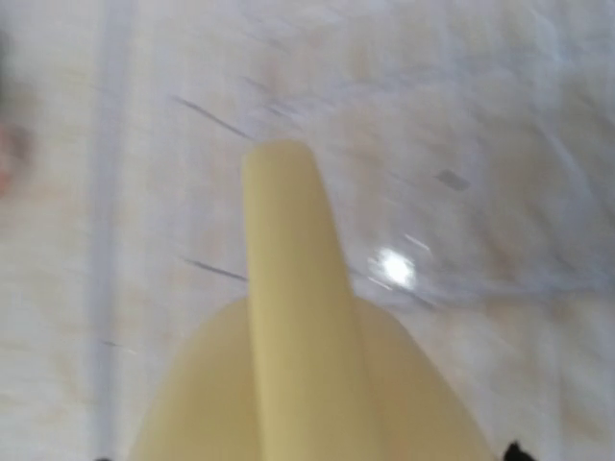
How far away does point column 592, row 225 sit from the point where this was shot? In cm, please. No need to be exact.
Estimated at 22cm.
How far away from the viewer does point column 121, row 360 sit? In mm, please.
About 350mm.
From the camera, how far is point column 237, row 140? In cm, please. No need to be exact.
34cm or so.
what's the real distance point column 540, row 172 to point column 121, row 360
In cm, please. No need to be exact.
approx 31cm
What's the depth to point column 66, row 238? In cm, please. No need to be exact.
41cm, roughly.
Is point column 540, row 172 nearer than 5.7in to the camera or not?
no
